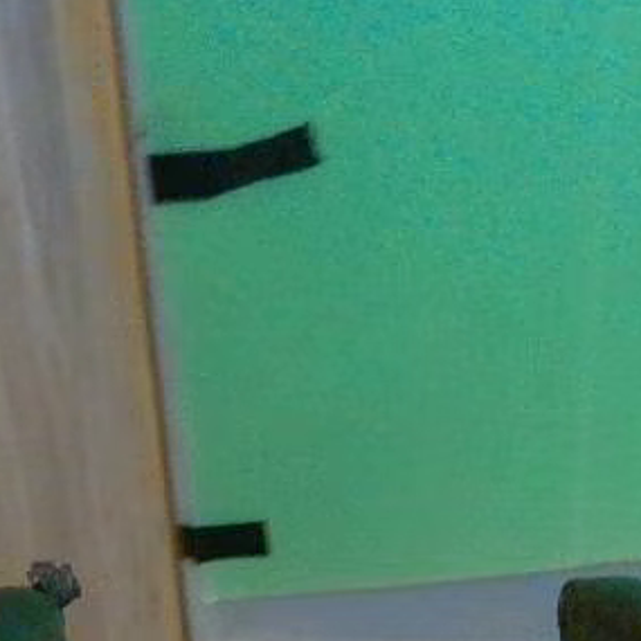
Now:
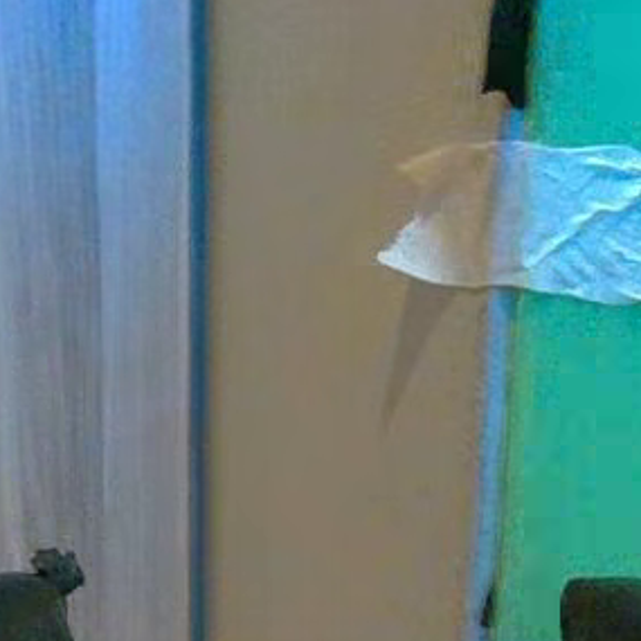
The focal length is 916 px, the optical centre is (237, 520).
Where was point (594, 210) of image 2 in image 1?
out of view
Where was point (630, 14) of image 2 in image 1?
out of view
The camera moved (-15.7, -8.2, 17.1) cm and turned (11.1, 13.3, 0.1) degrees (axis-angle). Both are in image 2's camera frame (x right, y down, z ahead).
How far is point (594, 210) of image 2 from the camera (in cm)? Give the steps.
In image 1: out of view, so can't triangulate
Depth by eye ≈ 14.8 cm
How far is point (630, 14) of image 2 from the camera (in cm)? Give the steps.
In image 1: out of view, so can't triangulate
Depth by eye ≈ 14.0 cm
